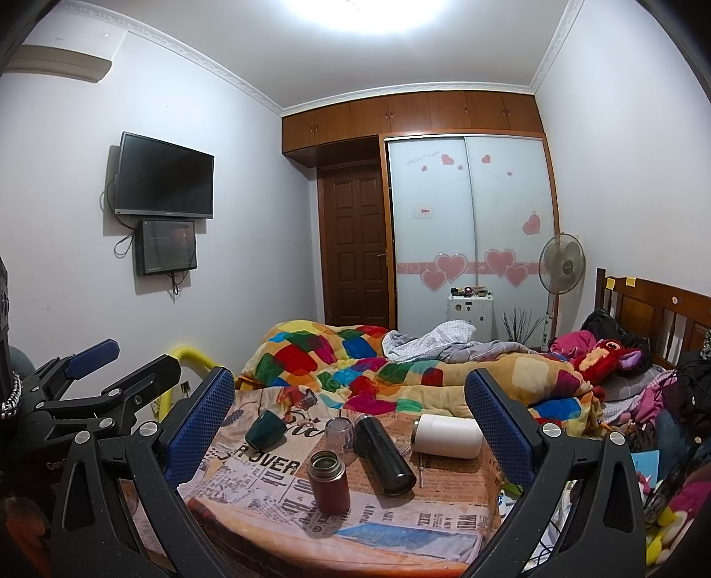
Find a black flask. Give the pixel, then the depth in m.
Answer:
(384, 454), 0.433 m

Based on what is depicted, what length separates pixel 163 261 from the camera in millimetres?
1229

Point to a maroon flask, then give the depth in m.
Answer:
(327, 480), 0.332 m

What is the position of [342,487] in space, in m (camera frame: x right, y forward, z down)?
(-0.007, 0.344, 0.294)

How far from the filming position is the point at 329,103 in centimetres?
225.0

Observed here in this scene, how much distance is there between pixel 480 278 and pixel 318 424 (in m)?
1.93

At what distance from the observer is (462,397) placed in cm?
75.9

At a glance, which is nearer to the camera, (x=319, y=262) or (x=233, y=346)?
(x=233, y=346)

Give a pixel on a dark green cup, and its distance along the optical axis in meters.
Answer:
(266,429), 0.536 meters

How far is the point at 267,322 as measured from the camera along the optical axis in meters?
2.33

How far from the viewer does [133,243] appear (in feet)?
3.60

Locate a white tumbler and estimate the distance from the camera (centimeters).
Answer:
[449,435], 44.3 centimeters

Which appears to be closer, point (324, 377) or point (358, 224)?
point (324, 377)

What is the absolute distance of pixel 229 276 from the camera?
1.88 metres

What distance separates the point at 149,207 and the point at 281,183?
1.63 meters

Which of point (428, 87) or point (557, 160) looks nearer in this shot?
point (557, 160)

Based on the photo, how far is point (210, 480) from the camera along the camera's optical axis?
0.42 m

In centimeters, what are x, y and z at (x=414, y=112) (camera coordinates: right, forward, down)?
(61.6, 204.8, -165.3)

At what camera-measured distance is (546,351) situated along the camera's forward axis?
1688 mm

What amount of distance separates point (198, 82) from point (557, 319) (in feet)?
11.34

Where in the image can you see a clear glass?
[338,434]

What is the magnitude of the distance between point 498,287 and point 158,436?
2.44m
